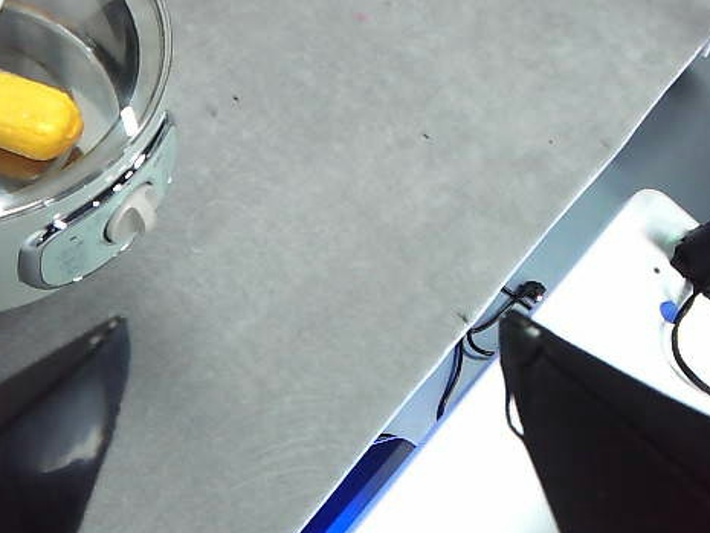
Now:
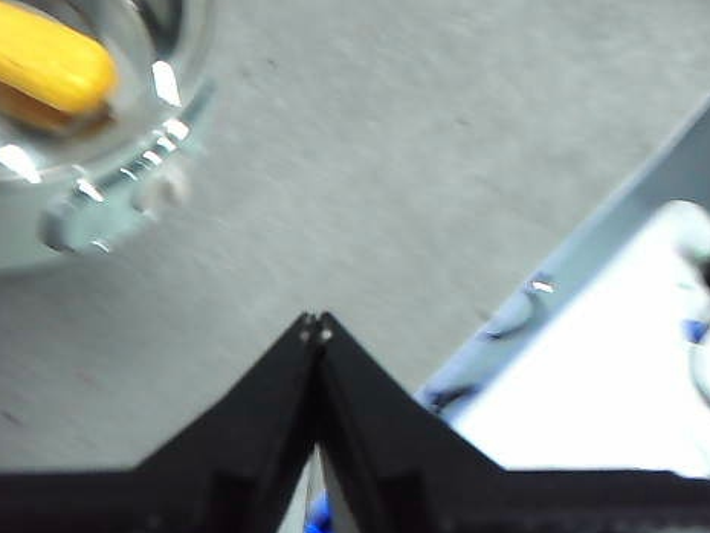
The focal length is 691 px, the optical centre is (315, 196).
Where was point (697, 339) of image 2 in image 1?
[675, 319]
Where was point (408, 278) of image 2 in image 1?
[384, 288]
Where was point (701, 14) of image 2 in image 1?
[648, 13]
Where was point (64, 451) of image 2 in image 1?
hidden
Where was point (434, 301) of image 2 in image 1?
[412, 307]
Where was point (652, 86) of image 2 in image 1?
[606, 84]
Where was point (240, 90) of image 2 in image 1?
[207, 127]
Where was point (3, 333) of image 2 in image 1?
out of view
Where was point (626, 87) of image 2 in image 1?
[581, 88]
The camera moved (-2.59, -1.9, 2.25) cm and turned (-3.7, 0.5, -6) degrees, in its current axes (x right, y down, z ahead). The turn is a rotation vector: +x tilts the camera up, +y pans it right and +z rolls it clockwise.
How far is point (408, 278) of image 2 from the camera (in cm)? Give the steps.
In image 1: (384, 288)
Lens distortion: small
With the camera's turn undone = (384, 288) rotated by (3.7, -0.5, 6) degrees = (370, 249)
Disparity in x = 370 - 408 = -38 px
Pixels from centre = 370 - 315 = 55 px
Depth = (focal length * move right - pixels from centre * move ahead) / disparity = (691 * (-2.59) - 55 * 2.25) / (-38) = (-1789.69 - 123.75) / (-38) = -1913.44 / (-38) = 50.4 cm
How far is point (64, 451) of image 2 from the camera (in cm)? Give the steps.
In image 1: hidden, so can't triangulate
Depth: about 39.3 cm
